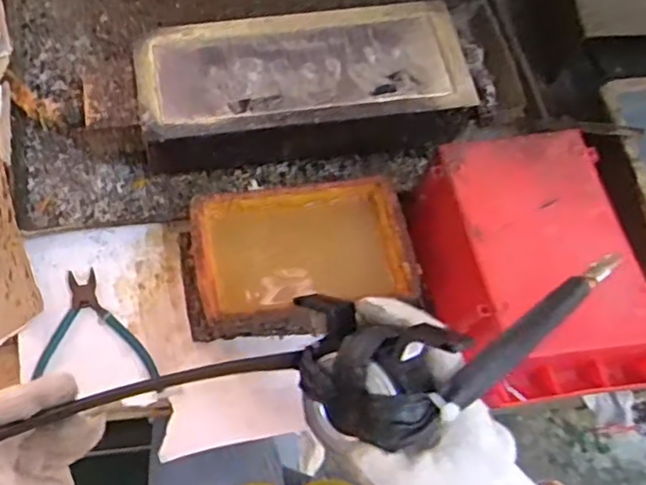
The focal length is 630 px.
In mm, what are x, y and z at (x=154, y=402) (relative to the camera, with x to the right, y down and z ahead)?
(-166, 157, 589)

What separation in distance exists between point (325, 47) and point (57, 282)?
14.89 inches

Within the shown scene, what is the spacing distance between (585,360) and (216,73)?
0.439 m

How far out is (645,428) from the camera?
1606 millimetres

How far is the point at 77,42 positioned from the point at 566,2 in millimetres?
580

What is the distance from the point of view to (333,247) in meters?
0.634

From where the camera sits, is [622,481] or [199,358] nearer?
[199,358]

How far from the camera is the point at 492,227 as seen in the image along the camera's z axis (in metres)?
0.584

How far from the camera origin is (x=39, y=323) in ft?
1.926

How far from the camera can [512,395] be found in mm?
574

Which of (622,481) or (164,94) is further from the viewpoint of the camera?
(622,481)

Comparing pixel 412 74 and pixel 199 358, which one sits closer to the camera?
pixel 199 358

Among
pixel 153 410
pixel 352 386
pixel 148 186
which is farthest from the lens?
pixel 148 186

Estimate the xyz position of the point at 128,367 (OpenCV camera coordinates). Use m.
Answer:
(-0.192, 0.123, 0.587)

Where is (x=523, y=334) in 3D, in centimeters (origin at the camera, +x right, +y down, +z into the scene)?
(11.1, 5.4, 39.4)

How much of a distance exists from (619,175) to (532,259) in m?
0.208

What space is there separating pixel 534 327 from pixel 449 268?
21.5cm

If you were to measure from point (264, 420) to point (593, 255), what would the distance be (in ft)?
1.039

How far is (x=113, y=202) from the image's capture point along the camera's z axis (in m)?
0.657

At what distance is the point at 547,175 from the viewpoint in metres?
0.625

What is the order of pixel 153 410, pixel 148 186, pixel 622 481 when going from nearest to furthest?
pixel 153 410 → pixel 148 186 → pixel 622 481

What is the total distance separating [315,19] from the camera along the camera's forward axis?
70.5 cm

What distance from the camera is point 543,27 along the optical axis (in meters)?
0.873
